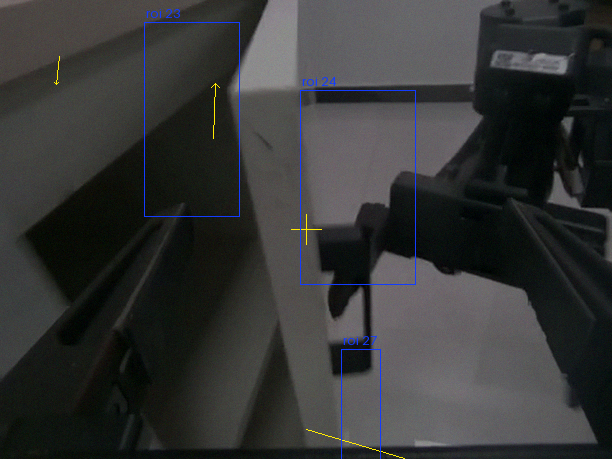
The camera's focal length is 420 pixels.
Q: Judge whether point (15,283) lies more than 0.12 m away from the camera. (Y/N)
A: Y
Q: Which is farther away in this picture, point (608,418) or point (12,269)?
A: point (12,269)
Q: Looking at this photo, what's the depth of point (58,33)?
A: 0.174 m
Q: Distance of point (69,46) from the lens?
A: 0.180 m
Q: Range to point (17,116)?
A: 0.166 m
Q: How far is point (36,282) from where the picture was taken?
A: 0.179 m
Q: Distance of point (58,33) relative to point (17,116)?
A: 0.039 m
